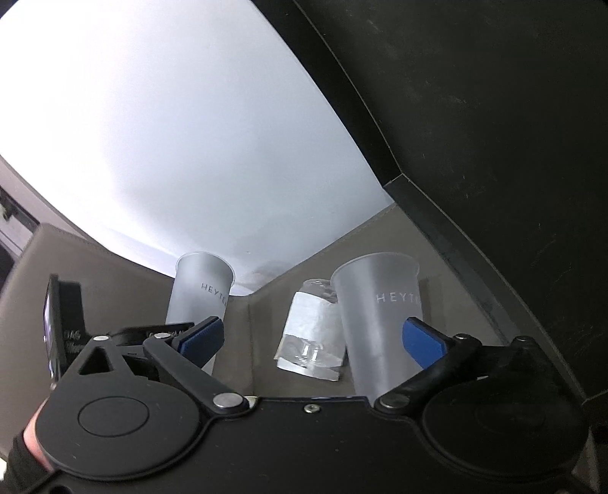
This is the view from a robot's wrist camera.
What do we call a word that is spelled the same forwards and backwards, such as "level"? A word that reads the same in both directions is called a palindrome.
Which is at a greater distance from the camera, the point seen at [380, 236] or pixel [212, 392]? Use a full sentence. Of the point seen at [380, 236] and pixel [212, 392], the more distant from the viewpoint is the point seen at [380, 236].
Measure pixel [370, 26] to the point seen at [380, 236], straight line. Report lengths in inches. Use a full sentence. The distance of pixel [370, 26] from the point seen at [380, 236] is about 10.7 inches.
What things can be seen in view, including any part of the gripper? Two frosted cups, a clear item with a white label, a black gripper with blue pads
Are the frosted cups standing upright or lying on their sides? The frosted cups are standing upright.
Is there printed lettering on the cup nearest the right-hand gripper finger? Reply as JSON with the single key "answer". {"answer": "yes"}
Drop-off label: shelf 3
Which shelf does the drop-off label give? Shelf 3
